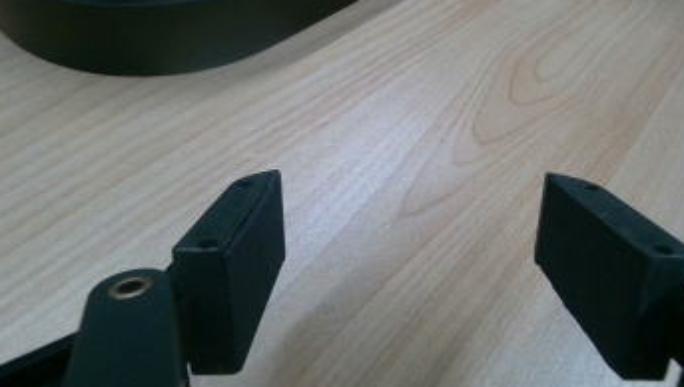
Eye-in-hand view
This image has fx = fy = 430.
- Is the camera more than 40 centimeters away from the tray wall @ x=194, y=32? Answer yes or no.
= No
